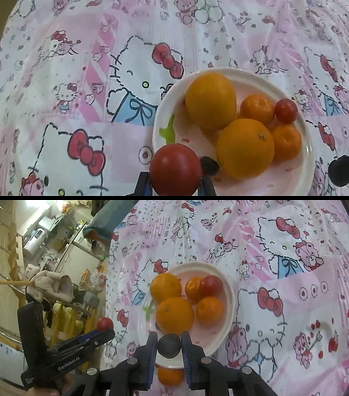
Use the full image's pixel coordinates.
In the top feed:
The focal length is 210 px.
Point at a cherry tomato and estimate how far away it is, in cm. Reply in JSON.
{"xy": [286, 110], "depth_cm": 22.2}
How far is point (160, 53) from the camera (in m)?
0.267
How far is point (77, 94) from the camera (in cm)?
21.0
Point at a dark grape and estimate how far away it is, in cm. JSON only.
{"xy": [209, 165], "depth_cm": 20.7}
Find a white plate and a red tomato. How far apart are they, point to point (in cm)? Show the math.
White plate: pixel (305, 181), depth ≈ 20.3 cm
Red tomato: pixel (175, 172), depth ≈ 10.3 cm
Gap across the image ≈ 15.8 cm
Depth gap = 20.3 − 10.3 = 10.0 cm
Total distance = √(gap across the image² + depth gap²) = √(15.8² + 10.0²) = 18.7 cm
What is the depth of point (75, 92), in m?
0.210
